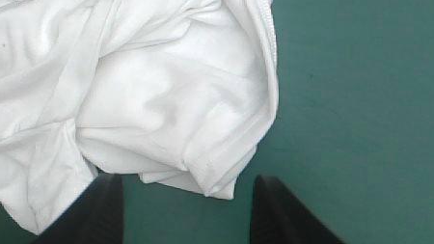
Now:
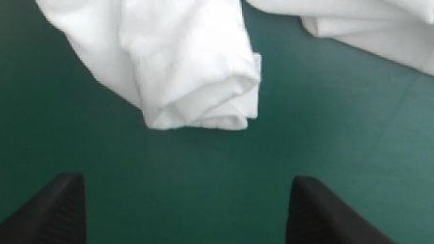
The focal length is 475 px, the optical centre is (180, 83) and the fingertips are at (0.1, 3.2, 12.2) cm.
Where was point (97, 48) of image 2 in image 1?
[18, 207]
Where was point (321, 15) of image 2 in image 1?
[142, 172]
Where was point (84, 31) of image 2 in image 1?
[10, 198]
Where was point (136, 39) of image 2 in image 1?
[36, 199]
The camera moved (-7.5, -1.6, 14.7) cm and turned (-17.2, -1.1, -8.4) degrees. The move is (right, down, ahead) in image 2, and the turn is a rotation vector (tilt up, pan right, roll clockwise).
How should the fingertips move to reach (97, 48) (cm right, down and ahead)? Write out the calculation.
Match in image 1: (18, 207)
Lens distortion: small
Without the rotation = (18, 207) rotated by (17.2, 1.1, 8.4) degrees = (26, 38)
Disparity in x = 26 - 97 = -71 px
Pixels from centre = 26 - 180 = -154 px
Depth = (focal length * move right - pixels from centre * move ahead) / disparity = (475 * (-7.5) - (-154) * 14.7) / (-71) = (-3562.5 - (-2263.8)) / (-71) = -1298.7 / (-71) = 18.3 cm
Right of the camera = (x - centre x) * depth / focal length = (97 - 180) * 18.3 / 475 = -3.2 cm
Down from the camera = (y - centre y) * depth / focal length = (48 - 83) * 18.3 / 475 = -1.3 cm
From the fingertips = (right, down, depth) - fingertips = (-3.2, -1.3, 18.3) - (0.1, 3.2, 12.2) = (-3.3, -4.5, 6.1) cm
Between the fingers? no
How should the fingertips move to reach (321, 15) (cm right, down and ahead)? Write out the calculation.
Match in image 1: (142, 172)
Lens distortion: small
Without the rotation = (142, 172) rotated by (17.2, 1.1, 8.4) degrees = (149, 23)
Disparity in x = 149 - 321 = -172 px
Pixels from centre = 149 - 180 = -31 px
Depth = (focal length * move right - pixels from centre * move ahead) / disparity = (475 * (-7.5) - (-31) * 14.7) / (-172) = (-3562.5 - (-455.7)) / (-172) = -3106.8 / (-172) = 18.1 cm
Right of the camera = (x - centre x) * depth / focal length = (321 - 180) * 18.1 / 475 = 5.4 cm
Down from the camera = (y - centre y) * depth / focal length = (15 - 83) * 18.1 / 475 = -2.6 cm
From the fingertips = (right, down, depth) - fingertips = (5.4, -2.6, 18.1) - (0.1, 3.2, 12.2) = (5.3, -5.8, 5.9) cm
Between the fingers? no
